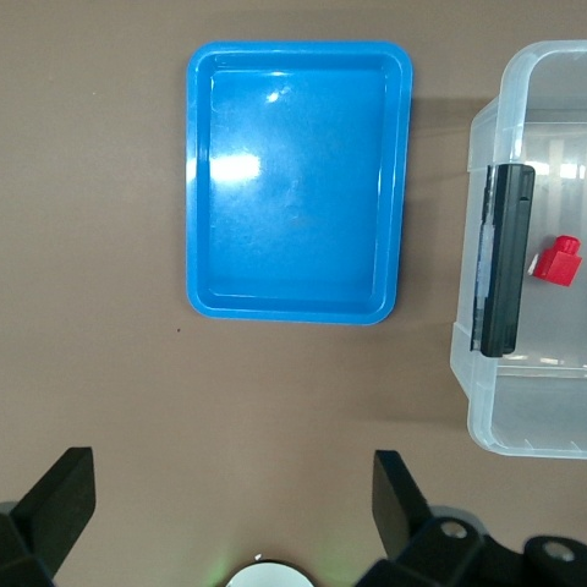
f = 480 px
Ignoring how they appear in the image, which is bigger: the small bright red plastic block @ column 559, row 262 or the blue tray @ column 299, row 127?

the blue tray

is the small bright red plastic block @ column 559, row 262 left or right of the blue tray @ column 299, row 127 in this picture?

right

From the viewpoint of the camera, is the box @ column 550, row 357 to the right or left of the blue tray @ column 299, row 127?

right

